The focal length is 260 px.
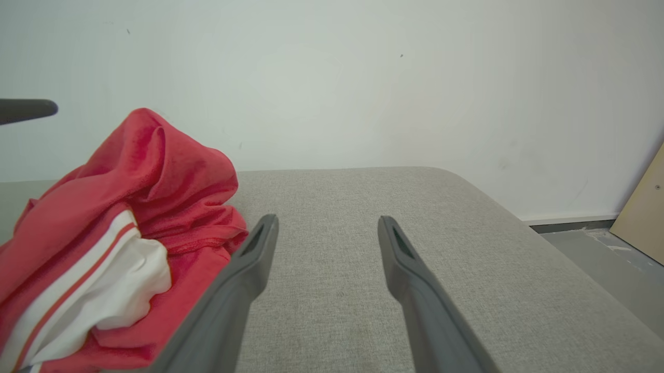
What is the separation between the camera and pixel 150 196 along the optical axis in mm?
173

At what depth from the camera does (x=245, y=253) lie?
0.277ft

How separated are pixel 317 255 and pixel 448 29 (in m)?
0.559

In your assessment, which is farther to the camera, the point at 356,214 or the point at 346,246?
the point at 356,214

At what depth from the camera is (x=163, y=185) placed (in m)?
0.176

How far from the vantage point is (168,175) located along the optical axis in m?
0.179

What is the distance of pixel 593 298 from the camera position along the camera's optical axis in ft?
0.737

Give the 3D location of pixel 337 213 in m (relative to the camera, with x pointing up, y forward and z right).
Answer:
(-0.037, 0.322, 0.011)

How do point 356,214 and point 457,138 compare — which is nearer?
point 356,214

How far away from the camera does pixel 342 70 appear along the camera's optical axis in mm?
554

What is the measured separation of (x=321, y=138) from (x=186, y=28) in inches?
13.64

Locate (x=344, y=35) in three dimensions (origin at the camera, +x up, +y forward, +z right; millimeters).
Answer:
(306, 523, 32)

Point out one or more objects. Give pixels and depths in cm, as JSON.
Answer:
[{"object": "garment", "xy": [119, 239], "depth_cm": 15.2}]

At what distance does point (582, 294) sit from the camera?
229 mm

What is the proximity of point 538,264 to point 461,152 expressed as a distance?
470 mm

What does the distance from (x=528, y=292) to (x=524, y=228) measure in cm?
12.4

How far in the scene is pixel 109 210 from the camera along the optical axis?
0.517 feet

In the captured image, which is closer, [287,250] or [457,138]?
[287,250]
